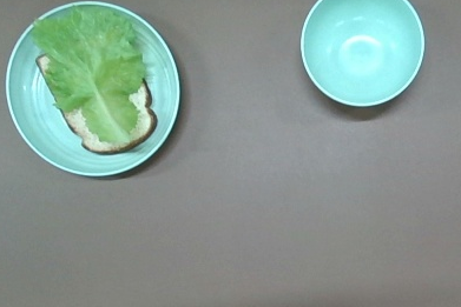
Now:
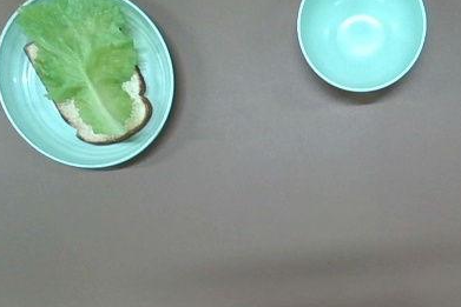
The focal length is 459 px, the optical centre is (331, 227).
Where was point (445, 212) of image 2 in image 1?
[442, 227]
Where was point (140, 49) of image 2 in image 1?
[148, 64]
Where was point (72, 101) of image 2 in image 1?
[79, 111]
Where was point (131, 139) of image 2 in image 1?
[135, 149]
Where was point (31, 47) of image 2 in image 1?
[42, 59]
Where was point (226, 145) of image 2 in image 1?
[228, 157]
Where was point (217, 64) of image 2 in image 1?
[222, 79]
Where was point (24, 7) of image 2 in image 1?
[39, 21]
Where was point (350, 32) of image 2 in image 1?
[351, 51]
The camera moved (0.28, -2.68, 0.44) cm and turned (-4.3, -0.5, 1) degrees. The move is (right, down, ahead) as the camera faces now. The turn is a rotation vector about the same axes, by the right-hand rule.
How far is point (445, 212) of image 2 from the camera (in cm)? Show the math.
Match in image 1: (442, 227)
Lens distortion: small
Corrected for the turn = (442, 227) rotated by (4.3, 0.5, -1) degrees = (446, 190)
Disparity in y = 190 - 212 = -22 px
Pixels from centre = 190 - 227 = -37 px
Depth = (focal length * move down - pixels from centre * move ahead) / disparity = (459 * (-2.68) - (-37) * 0.44) / (-22) = (-1230.12 - (-16.28)) / (-22) = -1213.84 / (-22) = 55.2 cm
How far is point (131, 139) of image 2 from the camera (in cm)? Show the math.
Match in image 1: (135, 149)
Lens distortion: small
Corrected for the turn = (135, 149) rotated by (4.3, 0.5, -1) degrees = (135, 117)
Disparity in y = 117 - 139 = -22 px
Pixels from centre = 117 - 227 = -110 px
Depth = (focal length * move down - pixels from centre * move ahead) / disparity = (459 * (-2.68) - (-110) * 0.44) / (-22) = (-1230.12 - (-48.4)) / (-22) = -1181.72 / (-22) = 53.7 cm
